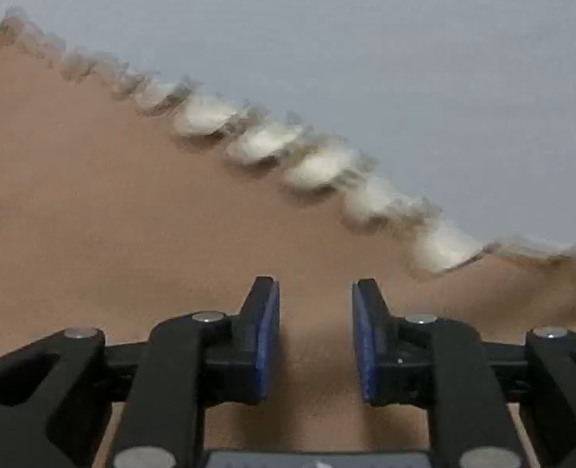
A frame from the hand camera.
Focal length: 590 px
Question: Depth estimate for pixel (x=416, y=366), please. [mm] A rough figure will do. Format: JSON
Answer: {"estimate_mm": 89}

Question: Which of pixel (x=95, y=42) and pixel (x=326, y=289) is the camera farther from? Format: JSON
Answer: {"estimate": "pixel (x=95, y=42)"}

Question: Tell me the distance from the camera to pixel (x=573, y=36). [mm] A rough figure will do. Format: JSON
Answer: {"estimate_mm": 287}

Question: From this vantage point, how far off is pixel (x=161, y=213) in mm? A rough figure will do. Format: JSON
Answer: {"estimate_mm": 193}

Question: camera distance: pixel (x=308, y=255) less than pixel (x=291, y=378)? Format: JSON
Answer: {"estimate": false}

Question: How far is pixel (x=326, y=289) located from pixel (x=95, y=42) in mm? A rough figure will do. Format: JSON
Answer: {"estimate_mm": 198}

